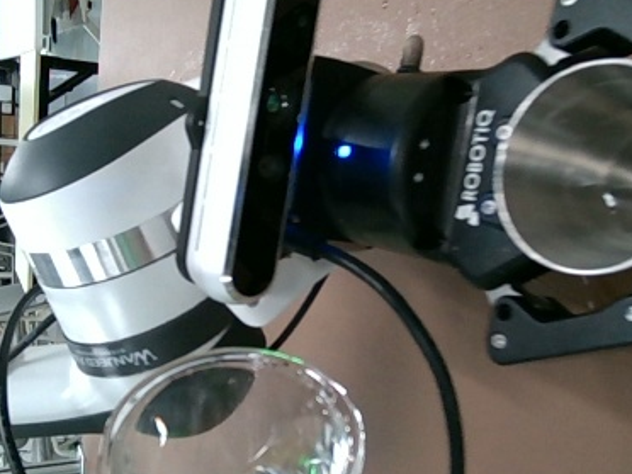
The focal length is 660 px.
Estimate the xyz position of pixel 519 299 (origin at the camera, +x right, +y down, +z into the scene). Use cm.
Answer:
(6.8, 2.1, 22.3)

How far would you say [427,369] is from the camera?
1.264ft

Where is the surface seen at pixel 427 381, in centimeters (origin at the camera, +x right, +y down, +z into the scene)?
(6.5, 8.5, 38.5)

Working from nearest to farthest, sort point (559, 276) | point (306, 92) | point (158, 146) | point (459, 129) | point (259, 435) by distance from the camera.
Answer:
1. point (259, 435)
2. point (306, 92)
3. point (459, 129)
4. point (559, 276)
5. point (158, 146)

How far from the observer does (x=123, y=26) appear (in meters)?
1.036

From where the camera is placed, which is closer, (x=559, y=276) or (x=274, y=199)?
(x=274, y=199)

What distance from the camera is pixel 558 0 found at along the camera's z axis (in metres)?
0.206

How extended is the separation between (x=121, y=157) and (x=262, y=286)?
12.4 cm

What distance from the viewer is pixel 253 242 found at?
0.200m

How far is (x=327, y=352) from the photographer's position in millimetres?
482

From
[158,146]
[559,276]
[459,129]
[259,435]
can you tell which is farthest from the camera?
[158,146]

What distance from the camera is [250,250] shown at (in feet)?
0.655

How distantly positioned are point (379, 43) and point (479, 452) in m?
0.262

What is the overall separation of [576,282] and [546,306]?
6.5 cm

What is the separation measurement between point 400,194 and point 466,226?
2.6 cm

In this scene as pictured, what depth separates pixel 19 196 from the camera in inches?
11.92

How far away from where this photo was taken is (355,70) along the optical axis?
254mm

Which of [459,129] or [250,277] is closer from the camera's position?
[250,277]

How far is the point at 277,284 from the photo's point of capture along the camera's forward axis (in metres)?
0.236

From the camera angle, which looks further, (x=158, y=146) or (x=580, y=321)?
(x=158, y=146)

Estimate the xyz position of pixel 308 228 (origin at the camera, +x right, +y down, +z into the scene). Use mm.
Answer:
(-3, -3, 259)

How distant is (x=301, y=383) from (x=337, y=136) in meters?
0.113

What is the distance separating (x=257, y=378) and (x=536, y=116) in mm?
102
